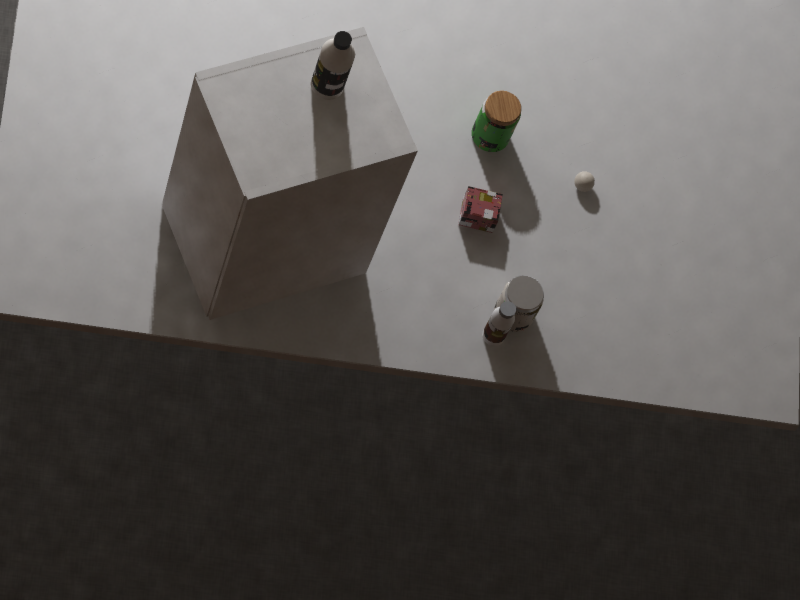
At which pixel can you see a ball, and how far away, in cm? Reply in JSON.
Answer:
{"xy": [584, 181], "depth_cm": 556.6}

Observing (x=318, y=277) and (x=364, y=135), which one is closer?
(x=364, y=135)

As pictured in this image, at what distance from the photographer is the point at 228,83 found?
495.9 cm

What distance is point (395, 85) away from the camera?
561.8 centimetres

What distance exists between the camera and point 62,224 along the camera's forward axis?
17.604 ft

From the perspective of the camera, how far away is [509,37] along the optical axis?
571.0cm

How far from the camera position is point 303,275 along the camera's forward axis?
17.456ft

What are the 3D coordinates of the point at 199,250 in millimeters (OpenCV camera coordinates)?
(-368, -91, 5255)

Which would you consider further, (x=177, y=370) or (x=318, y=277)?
(x=177, y=370)

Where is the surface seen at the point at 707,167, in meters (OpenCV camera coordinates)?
(0.609, -0.262, 5.674)

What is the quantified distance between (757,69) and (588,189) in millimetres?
483

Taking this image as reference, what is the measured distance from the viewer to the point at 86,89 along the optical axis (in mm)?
5489

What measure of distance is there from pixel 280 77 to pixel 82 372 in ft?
4.625

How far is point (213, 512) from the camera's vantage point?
240.92 inches

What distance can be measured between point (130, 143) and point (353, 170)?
67.9 centimetres

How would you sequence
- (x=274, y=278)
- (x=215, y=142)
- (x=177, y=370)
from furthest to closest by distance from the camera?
(x=177, y=370) > (x=274, y=278) > (x=215, y=142)

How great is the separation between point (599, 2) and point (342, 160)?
1.044m

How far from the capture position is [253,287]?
5.275 metres

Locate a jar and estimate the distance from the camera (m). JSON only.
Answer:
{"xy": [523, 300], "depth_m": 5.365}
